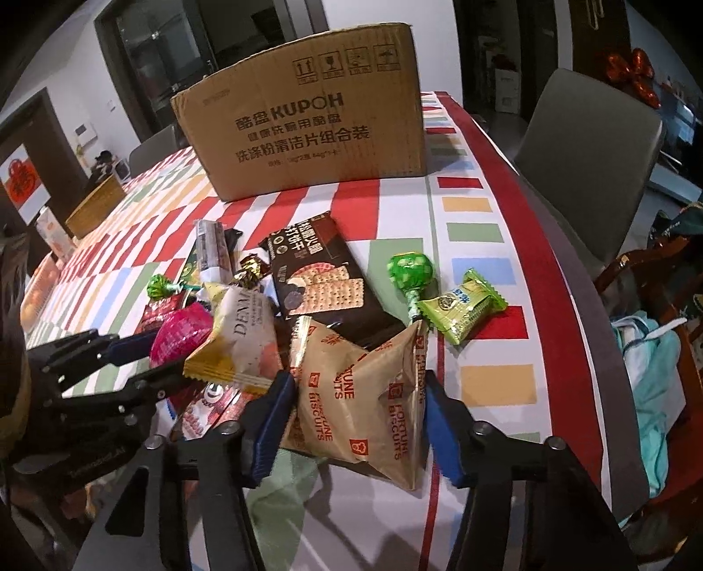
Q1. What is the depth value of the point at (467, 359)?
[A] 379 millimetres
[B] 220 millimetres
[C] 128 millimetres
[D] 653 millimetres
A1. [C]

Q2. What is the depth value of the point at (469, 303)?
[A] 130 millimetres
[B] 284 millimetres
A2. [A]

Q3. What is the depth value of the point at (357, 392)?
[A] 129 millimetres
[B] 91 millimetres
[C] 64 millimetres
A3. [B]

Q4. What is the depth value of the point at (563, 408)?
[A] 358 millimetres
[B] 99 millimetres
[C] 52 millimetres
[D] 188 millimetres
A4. [B]

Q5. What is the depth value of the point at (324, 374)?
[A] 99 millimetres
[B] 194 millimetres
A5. [A]

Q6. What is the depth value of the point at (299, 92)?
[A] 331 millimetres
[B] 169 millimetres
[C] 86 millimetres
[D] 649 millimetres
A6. [B]

